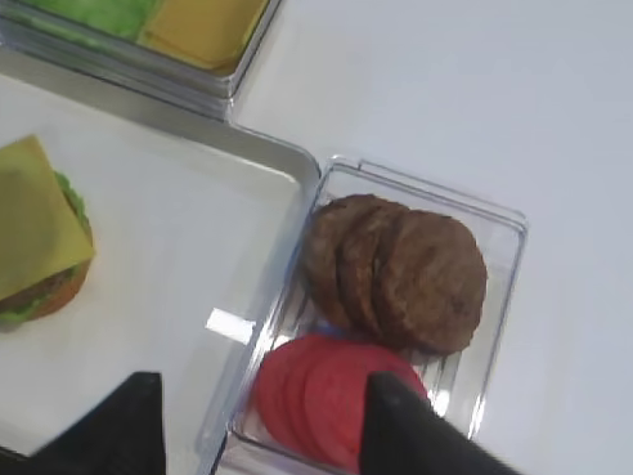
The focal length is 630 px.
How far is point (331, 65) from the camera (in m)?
0.487
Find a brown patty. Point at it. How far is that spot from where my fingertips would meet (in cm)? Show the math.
Where the fingertips would meet: pixel (264, 418), depth ~ 12.2 cm
Brown patty: pixel (431, 279), depth ~ 39.0 cm
Forward = object depth - fingertip depth = 39.0 - 12.2 = 26.8 cm
Right of the fingertips ~ 10.3 cm
Down from the fingertips ~ -3.1 cm
Straight-line distance = sqrt(forward**2 + right**2 + down**2) = sqrt(26.8**2 + 10.3**2 + (-3.1)**2) = 28.9 cm
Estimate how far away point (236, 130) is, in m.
0.443
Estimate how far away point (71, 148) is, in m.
0.450
